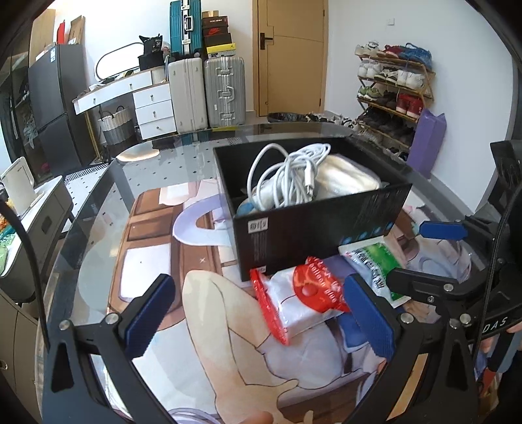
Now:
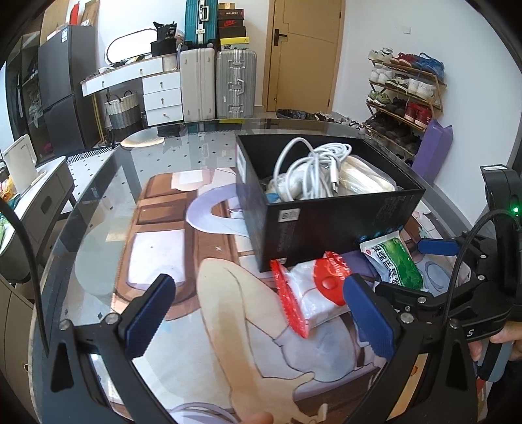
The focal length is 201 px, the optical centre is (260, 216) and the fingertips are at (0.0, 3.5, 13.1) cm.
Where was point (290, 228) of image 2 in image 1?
[263, 238]
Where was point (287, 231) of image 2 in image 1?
[260, 240]
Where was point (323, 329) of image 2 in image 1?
[307, 336]
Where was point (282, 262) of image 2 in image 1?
[262, 270]
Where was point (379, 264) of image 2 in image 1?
[360, 266]
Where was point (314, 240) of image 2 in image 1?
[294, 246]
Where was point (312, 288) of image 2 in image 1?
[290, 296]
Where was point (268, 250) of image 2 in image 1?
[244, 260]
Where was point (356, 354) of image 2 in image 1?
[343, 360]
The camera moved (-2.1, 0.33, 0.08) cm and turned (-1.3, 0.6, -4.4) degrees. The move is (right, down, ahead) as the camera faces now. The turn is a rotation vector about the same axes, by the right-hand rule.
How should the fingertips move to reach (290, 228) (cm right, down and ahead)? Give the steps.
Match in image 1: (263, 238)
Lens distortion: small
With the camera's turn undone = (263, 238) rotated by (1.3, -0.6, 4.4) degrees = (259, 233)
Shift in x = 259 − 290 = -31 px
Pixels from centre = 259 − 260 = -1 px
Depth = (focal length × move right − pixels from centre × move ahead) / shift = (201 × (-2.1) − (-1) × 0.08) / (-31) = (-422.1 − (-0.08)) / (-31) = -422.02 / (-31) = 13.6 cm
Right of the camera = (x − centre x) × depth / focal length = (290 − 260) × 13.6 / 201 = 2.0 cm
Down from the camera = (y − centre y) × depth / focal length = (228 − 216) × 13.6 / 201 = 0.8 cm
Offset = (right, down, depth) − fingertips = (2.0, 0.8, 13.6) − (0.0, 3.5, 13.1) = (2.0, -2.7, 0.5) cm
If I closed now, would that point be between the fingertips? no
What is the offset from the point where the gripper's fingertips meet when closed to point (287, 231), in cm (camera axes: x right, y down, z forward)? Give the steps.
Match in image 1: (260, 240)
Lens distortion: small
With the camera's turn undone = (260, 240) rotated by (1.3, -0.6, 4.4) degrees = (256, 235)
Shift in x = 256 − 287 = -31 px
Pixels from centre = 256 − 260 = -4 px
Depth = (focal length × move right − pixels from centre × move ahead) / shift = (201 × (-2.1) − (-4) × 0.08) / (-31) = (-422.1 − (-0.32)) / (-31) = -421.78 / (-31) = 13.6 cm
Right of the camera = (x − centre x) × depth / focal length = (287 − 260) × 13.6 / 201 = 1.8 cm
Down from the camera = (y − centre y) × depth / focal length = (231 − 216) × 13.6 / 201 = 1.0 cm
Offset = (right, down, depth) − fingertips = (1.8, 1.0, 13.6) − (0.0, 3.5, 13.1) = (1.8, -2.5, 0.5) cm
If I closed now, would that point be between the fingertips? no
